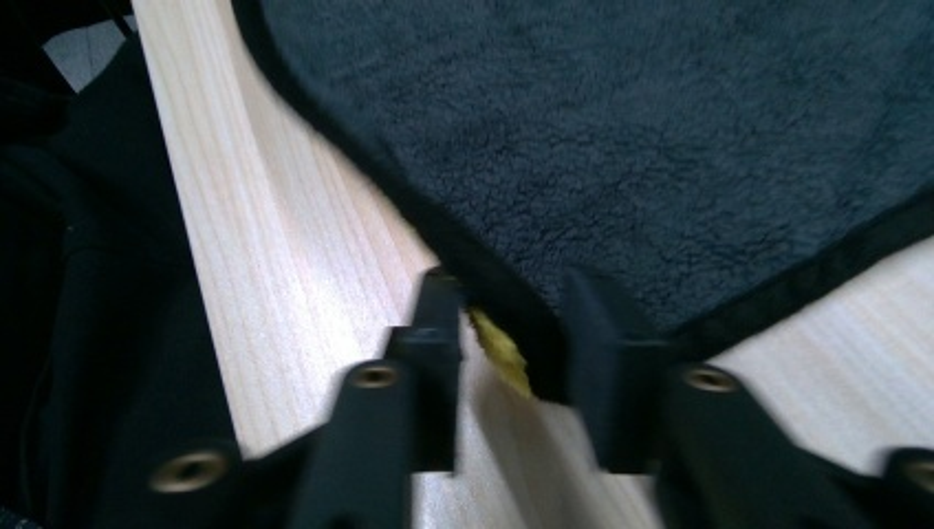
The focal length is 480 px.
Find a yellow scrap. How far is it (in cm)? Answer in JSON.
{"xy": [501, 351], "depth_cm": 9.5}
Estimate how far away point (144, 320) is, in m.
0.237
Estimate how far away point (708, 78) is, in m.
0.141
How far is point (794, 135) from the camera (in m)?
0.124
